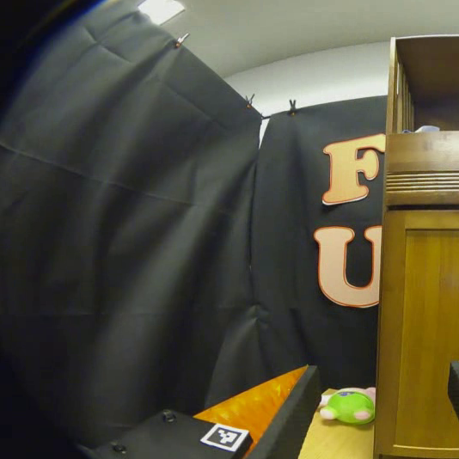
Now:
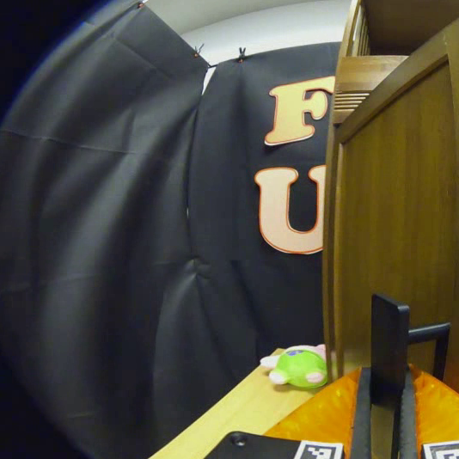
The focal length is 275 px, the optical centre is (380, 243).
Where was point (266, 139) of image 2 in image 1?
[324, 199]
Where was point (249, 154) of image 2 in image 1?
[308, 211]
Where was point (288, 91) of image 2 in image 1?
[341, 149]
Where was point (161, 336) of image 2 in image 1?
[217, 372]
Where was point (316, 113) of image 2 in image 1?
[369, 174]
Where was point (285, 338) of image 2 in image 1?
[338, 381]
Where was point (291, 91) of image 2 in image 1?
[344, 149]
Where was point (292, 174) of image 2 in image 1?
[349, 233]
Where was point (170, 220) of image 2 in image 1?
[233, 269]
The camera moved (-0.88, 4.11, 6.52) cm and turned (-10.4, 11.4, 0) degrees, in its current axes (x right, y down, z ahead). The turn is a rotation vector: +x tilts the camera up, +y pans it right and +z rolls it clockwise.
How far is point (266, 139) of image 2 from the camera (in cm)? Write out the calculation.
Match in image 1: (324, 199)
Lens distortion: too large to triangulate
Depth ≈ 86.0 cm
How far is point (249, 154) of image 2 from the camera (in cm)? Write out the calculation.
Match in image 1: (308, 211)
Lens distortion: too large to triangulate
Depth ≈ 88.1 cm
